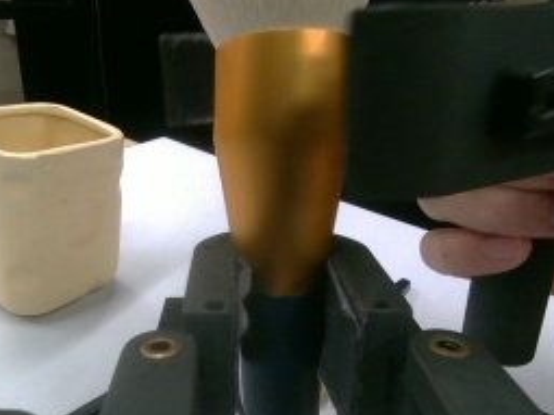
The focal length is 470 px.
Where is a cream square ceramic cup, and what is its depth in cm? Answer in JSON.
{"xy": [20, 237], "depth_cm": 25.6}
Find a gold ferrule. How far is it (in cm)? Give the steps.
Pixel: (279, 116)
Endpoints: (281, 31), (281, 294)
Size in pixels = 294 - 31 = 263 px
Actual size ≈ 4.1 cm
Depth = focal length · actual size / size in pixels = 470 · 4.1 / 263 = 7.3 cm
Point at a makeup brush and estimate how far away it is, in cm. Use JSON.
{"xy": [294, 170], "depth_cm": 7.3}
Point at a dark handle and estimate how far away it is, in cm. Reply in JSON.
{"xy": [509, 296], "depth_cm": 16.4}
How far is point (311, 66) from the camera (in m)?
0.07
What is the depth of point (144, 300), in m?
0.32
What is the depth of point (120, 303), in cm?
31.8
